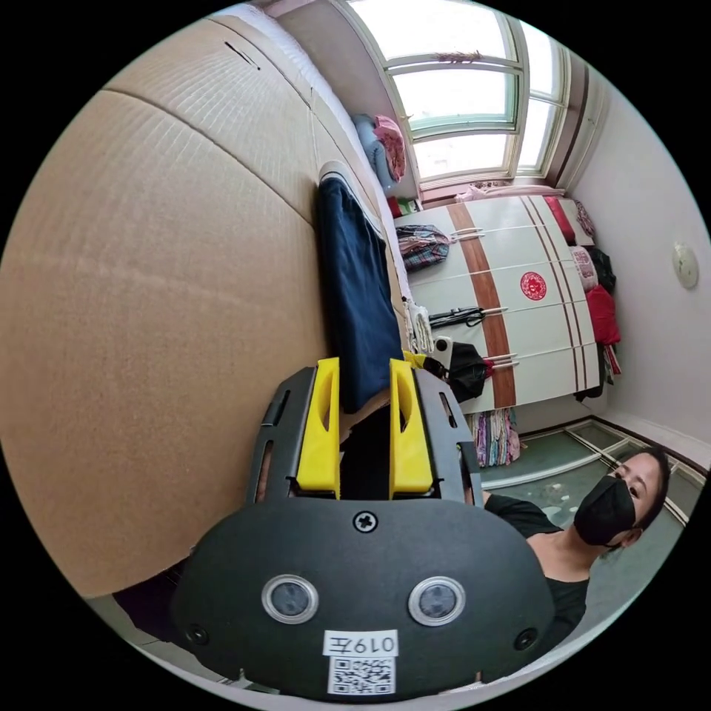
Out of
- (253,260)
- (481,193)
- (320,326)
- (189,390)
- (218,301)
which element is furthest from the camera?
(481,193)

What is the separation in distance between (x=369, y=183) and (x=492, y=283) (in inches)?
88.47

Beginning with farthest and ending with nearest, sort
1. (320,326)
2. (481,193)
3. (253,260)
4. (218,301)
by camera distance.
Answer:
(481,193) → (320,326) → (253,260) → (218,301)

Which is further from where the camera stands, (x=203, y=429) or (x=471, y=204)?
(x=471, y=204)

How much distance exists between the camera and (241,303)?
16.3cm

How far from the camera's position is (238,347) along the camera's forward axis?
15.7 centimetres

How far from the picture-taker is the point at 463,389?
2385 millimetres

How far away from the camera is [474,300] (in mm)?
2545

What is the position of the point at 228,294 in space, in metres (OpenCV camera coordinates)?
(-0.110, -0.057, 0.151)

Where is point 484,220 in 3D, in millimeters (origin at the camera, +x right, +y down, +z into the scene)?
(1917, -2140, 2386)

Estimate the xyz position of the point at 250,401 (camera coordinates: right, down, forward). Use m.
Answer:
(-0.090, 0.034, 0.160)

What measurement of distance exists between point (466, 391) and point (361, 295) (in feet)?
8.062

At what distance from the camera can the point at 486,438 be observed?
2.457m

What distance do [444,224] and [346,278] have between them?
3.306m

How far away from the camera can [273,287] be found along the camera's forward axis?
0.206 meters

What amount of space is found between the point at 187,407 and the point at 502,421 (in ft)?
10.605

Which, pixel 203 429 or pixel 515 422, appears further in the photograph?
pixel 515 422

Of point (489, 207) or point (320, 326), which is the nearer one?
point (320, 326)

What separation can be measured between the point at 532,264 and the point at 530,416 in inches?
94.92

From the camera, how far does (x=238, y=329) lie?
15.8 cm

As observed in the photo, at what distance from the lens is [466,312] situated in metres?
2.539

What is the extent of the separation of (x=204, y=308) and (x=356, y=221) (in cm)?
39.1

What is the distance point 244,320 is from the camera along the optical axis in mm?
166
